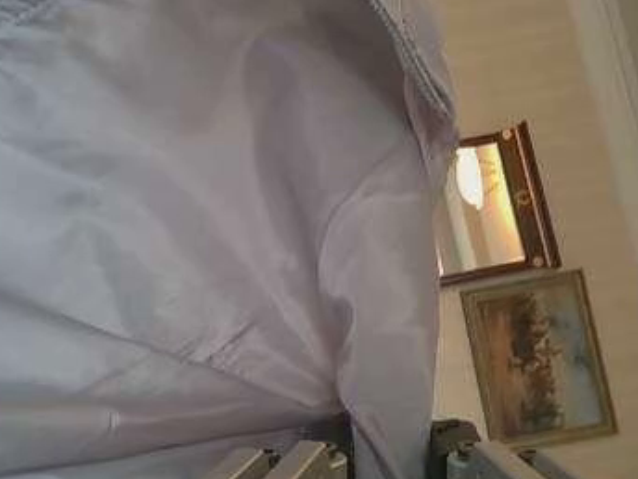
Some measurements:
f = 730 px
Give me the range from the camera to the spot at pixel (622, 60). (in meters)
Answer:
around 3.74 metres
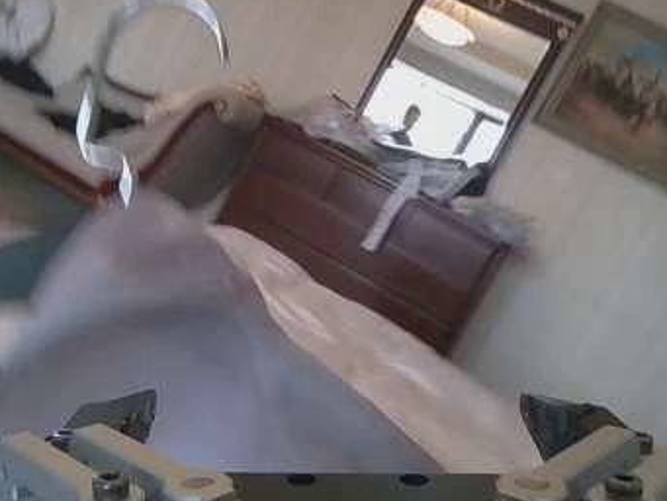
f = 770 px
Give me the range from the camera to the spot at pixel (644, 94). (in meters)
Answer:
around 3.38 metres
